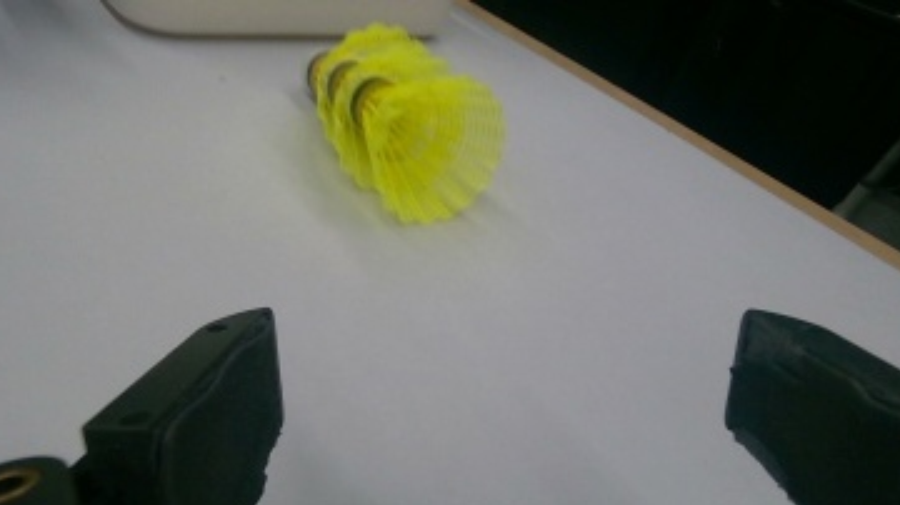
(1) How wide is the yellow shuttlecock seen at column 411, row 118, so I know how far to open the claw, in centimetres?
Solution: Around 6.1 centimetres across.
